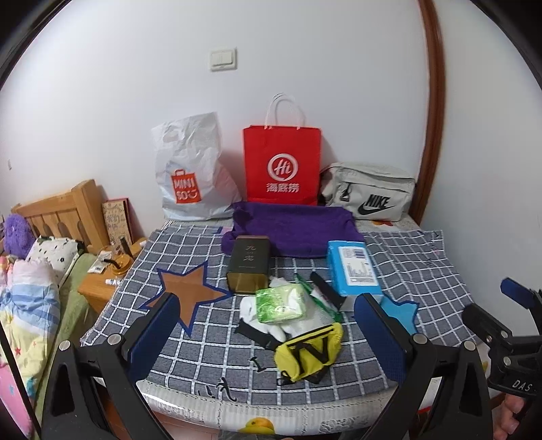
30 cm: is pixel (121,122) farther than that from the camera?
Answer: yep
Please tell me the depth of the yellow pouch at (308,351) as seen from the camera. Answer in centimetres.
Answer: Close to 27.0 cm.
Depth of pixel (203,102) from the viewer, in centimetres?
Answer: About 57.3 cm from the camera.
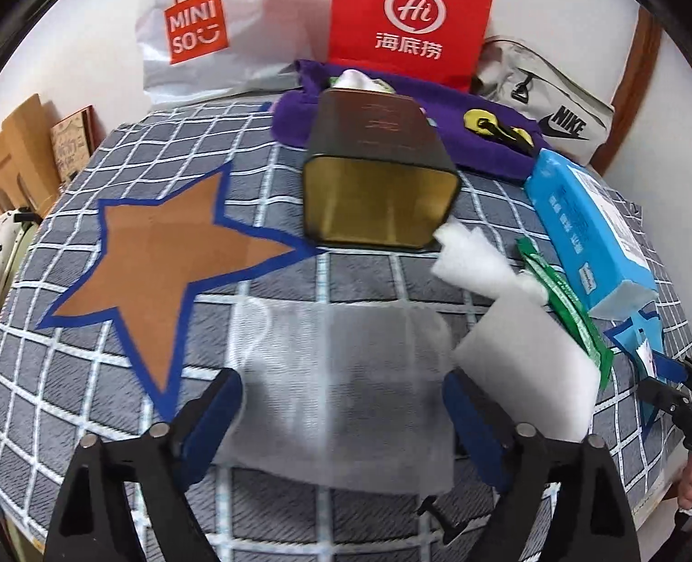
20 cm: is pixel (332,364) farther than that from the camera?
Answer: nope
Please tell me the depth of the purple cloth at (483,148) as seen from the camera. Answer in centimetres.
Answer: Close to 21.8 cm.
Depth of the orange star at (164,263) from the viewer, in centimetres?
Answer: About 14.3 cm from the camera.
